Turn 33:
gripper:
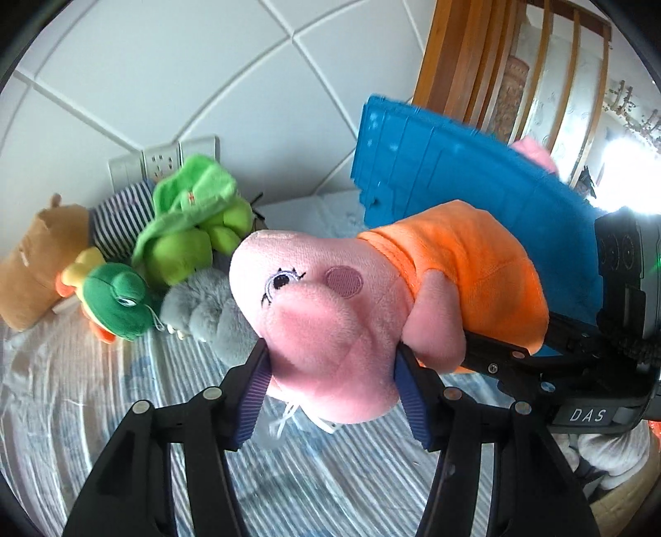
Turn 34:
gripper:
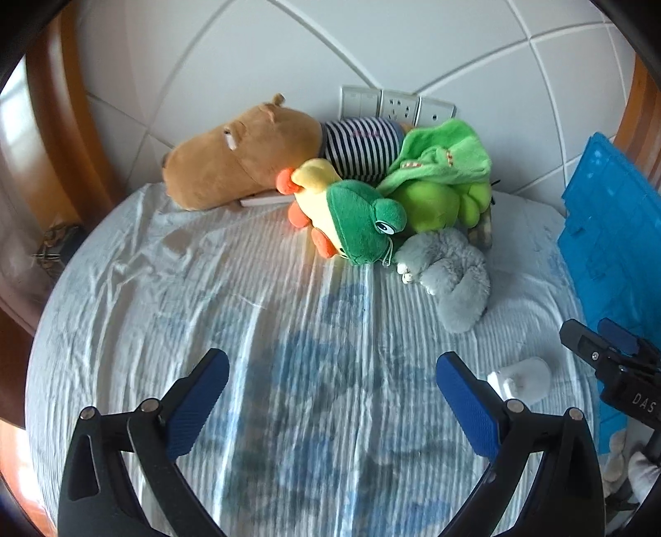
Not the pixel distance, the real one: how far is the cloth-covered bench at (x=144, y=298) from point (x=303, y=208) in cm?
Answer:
27.3 centimeters
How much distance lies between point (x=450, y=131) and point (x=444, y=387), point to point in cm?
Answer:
37.4 centimeters
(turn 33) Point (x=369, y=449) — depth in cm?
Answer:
21.9 centimeters
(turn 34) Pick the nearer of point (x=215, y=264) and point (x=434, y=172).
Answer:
Point (x=434, y=172)
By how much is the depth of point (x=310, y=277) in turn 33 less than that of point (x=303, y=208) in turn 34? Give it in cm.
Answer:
21.7 centimeters
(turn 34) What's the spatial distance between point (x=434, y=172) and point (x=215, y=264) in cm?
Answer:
32.2 centimeters
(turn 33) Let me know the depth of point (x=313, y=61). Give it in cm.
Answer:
35.5 centimeters
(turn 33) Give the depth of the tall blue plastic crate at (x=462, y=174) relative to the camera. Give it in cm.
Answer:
25.8 centimeters
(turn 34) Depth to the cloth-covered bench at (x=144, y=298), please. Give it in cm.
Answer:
30.8 centimeters
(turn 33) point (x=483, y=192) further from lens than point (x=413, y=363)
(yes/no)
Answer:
Yes
